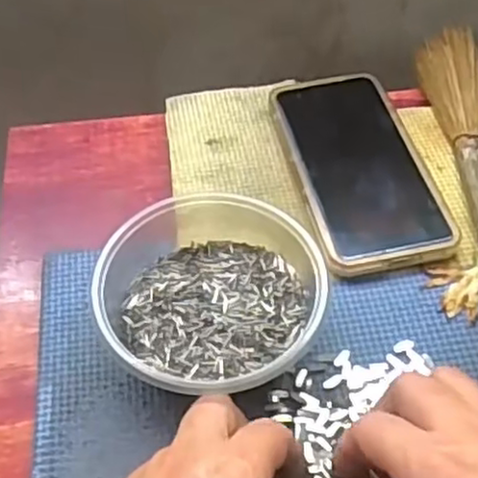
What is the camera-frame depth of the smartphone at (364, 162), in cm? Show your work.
Edge pixels: (329, 77), (402, 267)
Real size parallel to the image plane ≈ 12.7 cm
Apparent size = √((402 − 329)² + (267 − 77)²) = 204 px
Focal length ≈ 700 px
Distance = focal length × real size / apparent size = 700 × 12.7 / 204 = 43.6 cm
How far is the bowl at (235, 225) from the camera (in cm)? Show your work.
Edge pixels: (90, 294), (329, 294)
Real size parallel to the image plane ≈ 12.4 cm
Apparent size = 329 − 90 = 239 px
Distance = focal length × real size / apparent size = 700 × 12.4 / 239 = 36.3 cm
